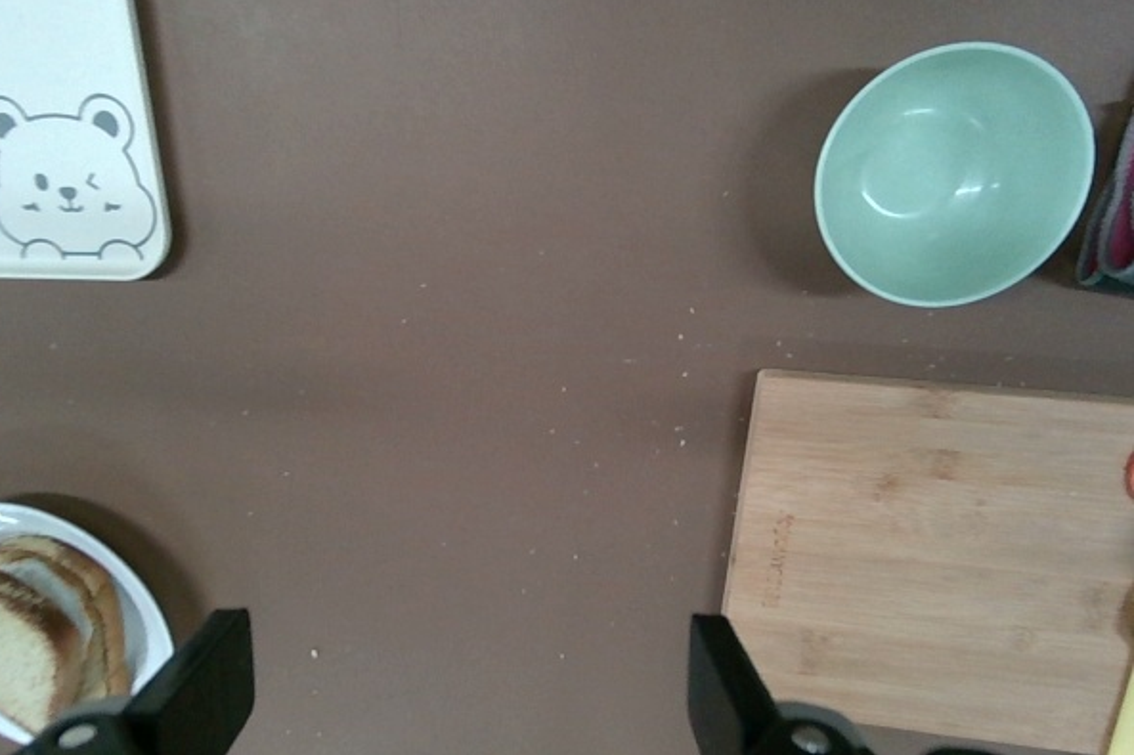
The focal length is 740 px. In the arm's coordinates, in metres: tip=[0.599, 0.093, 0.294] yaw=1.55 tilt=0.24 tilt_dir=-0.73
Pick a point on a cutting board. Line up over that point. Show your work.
Cutting board: at (932, 578)
Where the gripper would land: (580, 318)
Gap right in the picture: about 0.217 m
Gap up in the picture: about -0.154 m
Picture right, in the arm's axes = (cos(yaw), sin(yaw)) = (cos(1.55), sin(1.55)) = (0.021, 1.000)
Picture up, in the arm's axes = (-sin(yaw), cos(yaw)) = (-1.000, 0.021)
Move = gap right * picture right + gap up * picture up = 0.217 * (0.021, 1.000) + (-0.154) * (-1.000, 0.021) = (0.159, 0.214) m
New position = tip + move = (0.599, 0.093) + (0.159, 0.214) = (0.758, 0.307) m
Length of the move = sqrt(0.159^2 + 0.214^2) = 0.267 m
Lined up before the move (within 0.02 m)? 0.267 >= 0.02, so no
